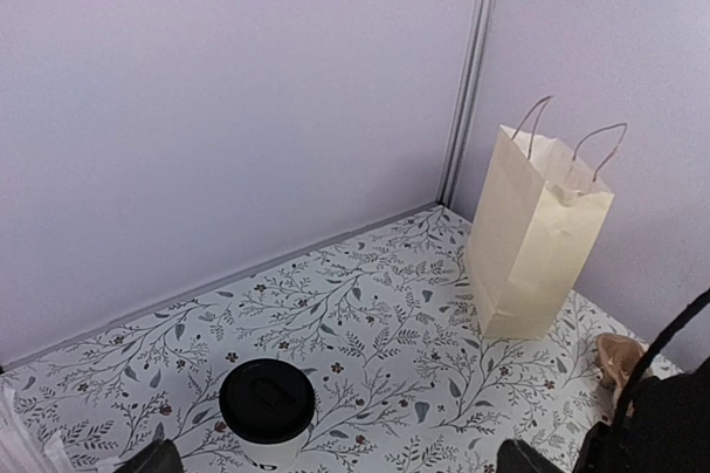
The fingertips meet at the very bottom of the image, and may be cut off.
1. Current distance from fingertips to the black lid? Use a full sentence.
The distance separating the black lid from the fingertips is 26.1 cm.
